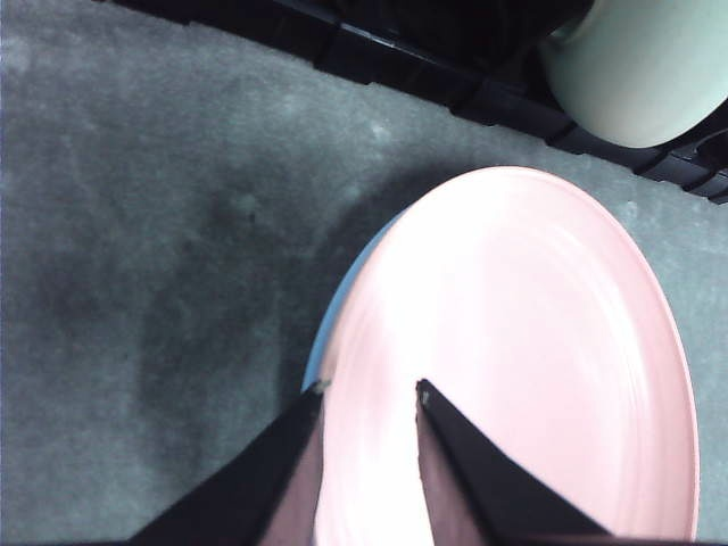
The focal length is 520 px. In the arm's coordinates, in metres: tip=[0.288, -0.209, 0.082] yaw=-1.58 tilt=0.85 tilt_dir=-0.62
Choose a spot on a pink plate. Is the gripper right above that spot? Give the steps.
Pink plate: at (512, 341)
Going straight down, the gripper lands at: (279, 409)
Offset right in the picture ≈ 0.099 m
Offset up in the picture ≈ 0.029 m
Picture right, in the arm's axes = (cos(yaw), sin(yaw)) = (cos(-1.58), sin(-1.58)) = (-0.009, -1.000)
Picture up, in the arm's axes = (-sin(yaw), cos(yaw)) = (1.000, -0.009)
Move = offset right × picture right + offset up × picture up = 0.099 × (-0.009, -1.000) + 0.029 × (1.000, -0.009) = (0.028, -0.099) m
Target = tip + move = (0.288, -0.209) + (0.028, -0.099) = (0.316, -0.308) m
Length of the move = √(0.028² + (-0.099)²) = 0.103 m
Lined up (within 0.02 m)? 0.103 ≥ 0.02, so no
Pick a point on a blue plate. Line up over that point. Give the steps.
Blue plate: at (325, 330)
Going straight down, the gripper lands at: (279, 409)
Offset right in the picture ≈ -0.004 m
Offset up in the picture ≈ 0.019 m
Picture right, in the arm's axes = (cos(yaw), sin(yaw)) = (cos(-1.58), sin(-1.58)) = (-0.009, -1.000)
Picture up, in the arm's axes = (-sin(yaw), cos(yaw)) = (1.000, -0.009)
Move = offset right × picture right + offset up × picture up = -0.004 × (-0.009, -1.000) + 0.019 × (1.000, -0.009) = (0.019, 0.004) m
Target = tip + move = (0.288, -0.209) + (0.019, 0.004) = (0.307, -0.205) m
Length of the move = √(0.019² + 0.004²) = 0.019 m
Lined up already (within 0.02 m)? 0.019 < 0.02, so yes
